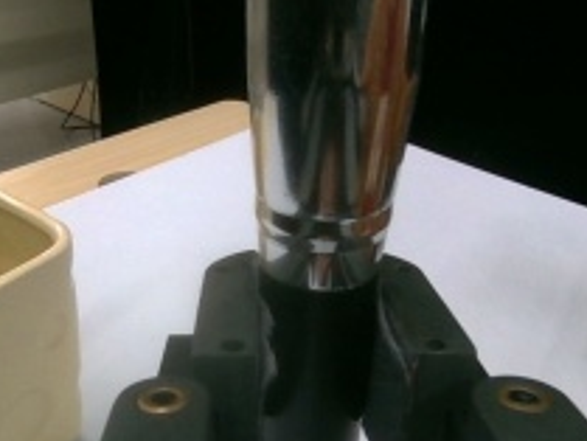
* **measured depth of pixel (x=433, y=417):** 7.5 cm.
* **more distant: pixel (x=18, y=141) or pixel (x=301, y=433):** Pixel (x=18, y=141).
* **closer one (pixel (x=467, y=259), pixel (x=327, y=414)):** Pixel (x=327, y=414).
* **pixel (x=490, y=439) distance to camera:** 6.3 cm.
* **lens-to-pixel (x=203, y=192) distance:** 48.2 cm.
